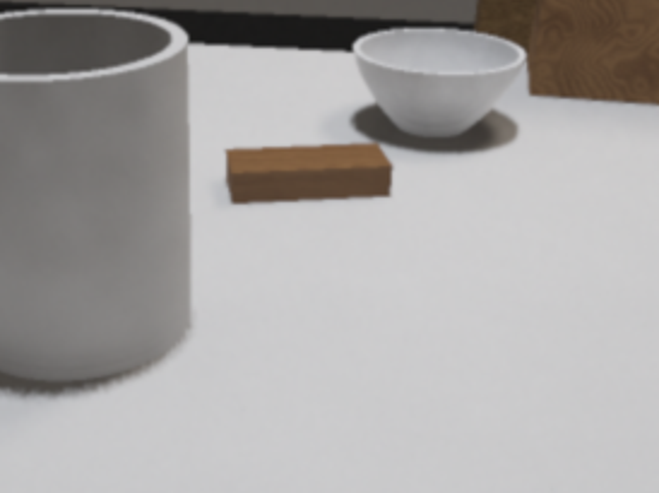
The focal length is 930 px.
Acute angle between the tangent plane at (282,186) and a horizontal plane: 90 deg
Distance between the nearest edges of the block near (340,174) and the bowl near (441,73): 0.040 m
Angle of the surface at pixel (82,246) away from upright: 1 deg
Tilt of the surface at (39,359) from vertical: 1 deg
